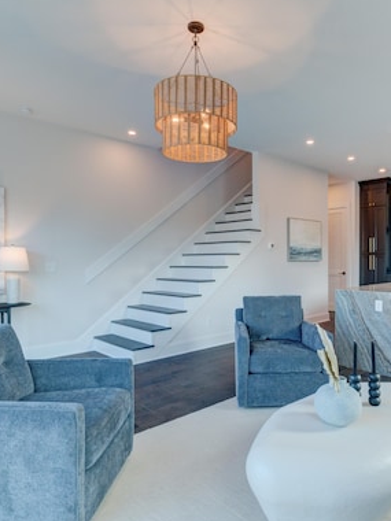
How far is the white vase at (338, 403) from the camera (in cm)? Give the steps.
Edge pixels: (313, 403), (362, 403)
Real size ≈ 23.6 cm
Size in pixels = 362 − 313 = 49 px
Focal length ≈ 390 px
Depth = focal length × real size / size in pixels = 390 × 23.6 / 49 = 187.8 cm
